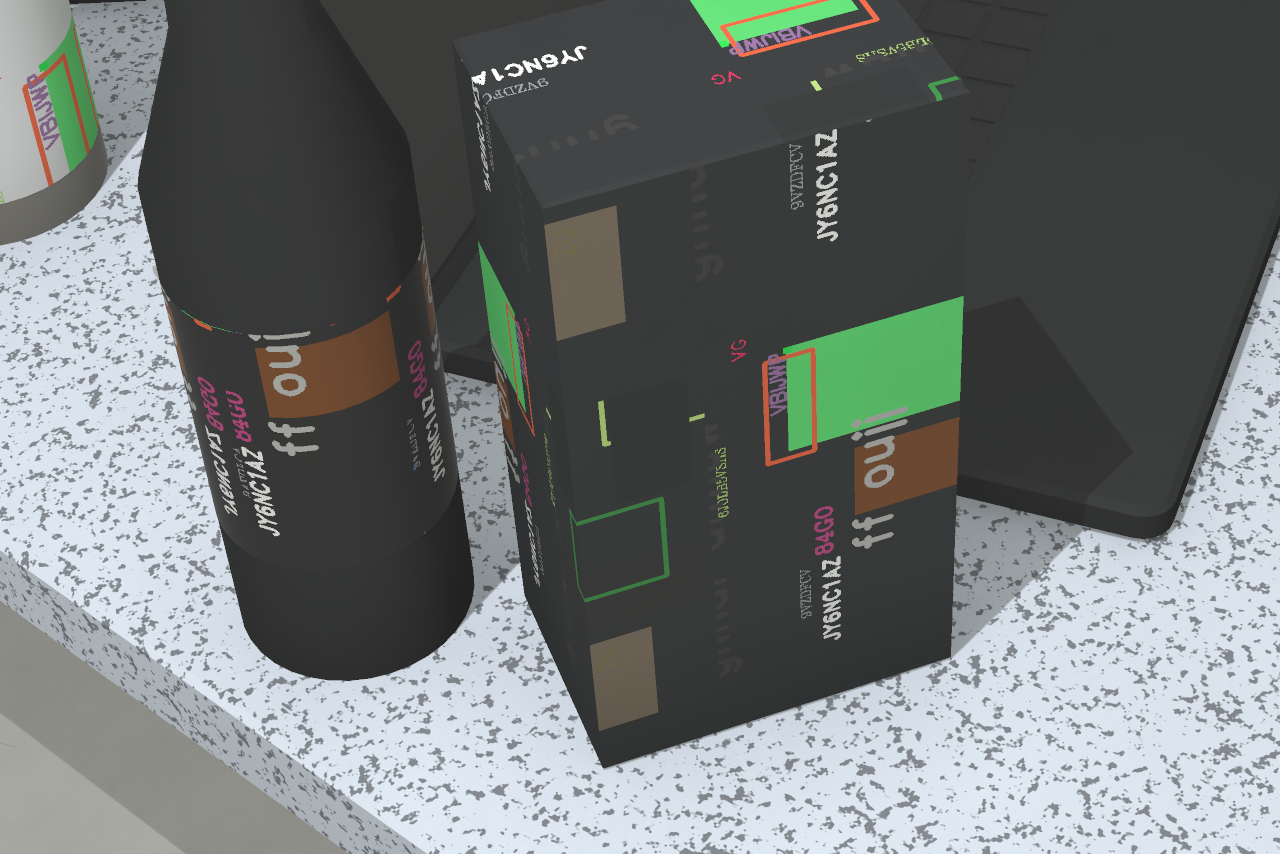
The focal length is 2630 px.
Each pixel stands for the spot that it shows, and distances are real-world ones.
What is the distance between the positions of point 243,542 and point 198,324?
71 millimetres

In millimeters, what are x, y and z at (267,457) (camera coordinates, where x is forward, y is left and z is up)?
(600, 85, -7)

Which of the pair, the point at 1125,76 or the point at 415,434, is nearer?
the point at 415,434

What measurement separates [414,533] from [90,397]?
148 millimetres

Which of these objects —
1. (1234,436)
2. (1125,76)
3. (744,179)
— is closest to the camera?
(744,179)

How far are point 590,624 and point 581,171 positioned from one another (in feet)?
0.399

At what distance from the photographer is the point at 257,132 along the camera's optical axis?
545 mm

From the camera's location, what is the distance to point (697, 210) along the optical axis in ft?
1.711

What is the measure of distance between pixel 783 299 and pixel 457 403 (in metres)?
0.194

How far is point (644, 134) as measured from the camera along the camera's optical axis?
0.521m

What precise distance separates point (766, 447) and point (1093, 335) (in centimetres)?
16.8

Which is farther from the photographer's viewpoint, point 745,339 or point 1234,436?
point 1234,436

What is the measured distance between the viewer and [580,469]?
0.558m

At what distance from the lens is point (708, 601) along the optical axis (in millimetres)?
600

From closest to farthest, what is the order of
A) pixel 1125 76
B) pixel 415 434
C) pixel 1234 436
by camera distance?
pixel 415 434
pixel 1234 436
pixel 1125 76

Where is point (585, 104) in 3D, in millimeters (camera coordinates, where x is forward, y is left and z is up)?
(529, 11, 65)

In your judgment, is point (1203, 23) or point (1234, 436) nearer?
point (1234, 436)

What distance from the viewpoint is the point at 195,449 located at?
2.345 ft

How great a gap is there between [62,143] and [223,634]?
18.6 centimetres

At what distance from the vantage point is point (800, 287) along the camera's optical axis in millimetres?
545

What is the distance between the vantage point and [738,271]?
53.6 centimetres

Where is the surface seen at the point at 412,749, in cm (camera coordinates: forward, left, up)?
(63.5, 5.5, -7.8)

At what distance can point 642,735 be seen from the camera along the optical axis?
623mm
